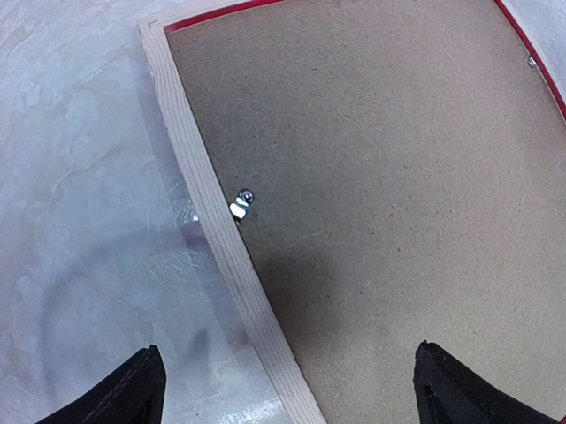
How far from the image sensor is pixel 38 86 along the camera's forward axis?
16.0cm

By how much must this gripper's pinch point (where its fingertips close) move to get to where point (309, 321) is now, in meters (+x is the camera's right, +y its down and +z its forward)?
(0.012, 0.004, 0.058)

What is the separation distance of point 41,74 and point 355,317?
262 mm

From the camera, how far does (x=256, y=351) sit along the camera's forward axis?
141 millimetres

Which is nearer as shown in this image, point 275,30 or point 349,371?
point 349,371

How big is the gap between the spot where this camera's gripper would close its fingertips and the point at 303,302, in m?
0.06

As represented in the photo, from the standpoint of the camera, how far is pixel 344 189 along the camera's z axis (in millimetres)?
163

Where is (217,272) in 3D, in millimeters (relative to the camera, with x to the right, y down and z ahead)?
(-35, 31, 160)

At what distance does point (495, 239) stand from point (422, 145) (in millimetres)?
80

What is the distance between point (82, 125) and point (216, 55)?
9.3cm

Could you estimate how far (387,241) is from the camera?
0.16 meters

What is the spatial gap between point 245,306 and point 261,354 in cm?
2.6

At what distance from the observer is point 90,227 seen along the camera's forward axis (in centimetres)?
15.4

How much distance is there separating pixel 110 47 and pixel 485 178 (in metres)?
0.27

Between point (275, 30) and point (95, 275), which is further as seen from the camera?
point (275, 30)

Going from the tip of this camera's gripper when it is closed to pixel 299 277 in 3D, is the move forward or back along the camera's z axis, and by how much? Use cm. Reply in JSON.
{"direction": "forward", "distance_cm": 6.0}

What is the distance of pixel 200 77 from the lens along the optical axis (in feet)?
0.53

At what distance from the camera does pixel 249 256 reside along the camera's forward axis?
0.15 meters

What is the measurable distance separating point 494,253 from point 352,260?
0.334 ft

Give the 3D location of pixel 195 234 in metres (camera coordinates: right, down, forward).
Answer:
(-0.046, 0.012, 0.161)

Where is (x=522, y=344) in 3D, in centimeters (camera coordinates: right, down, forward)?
(17.1, 9.5, 16.4)

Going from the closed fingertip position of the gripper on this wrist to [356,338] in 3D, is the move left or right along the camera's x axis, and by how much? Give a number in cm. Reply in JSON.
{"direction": "right", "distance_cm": 3.7}

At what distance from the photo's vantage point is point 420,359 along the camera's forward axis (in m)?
0.09

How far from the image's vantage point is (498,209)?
174 mm
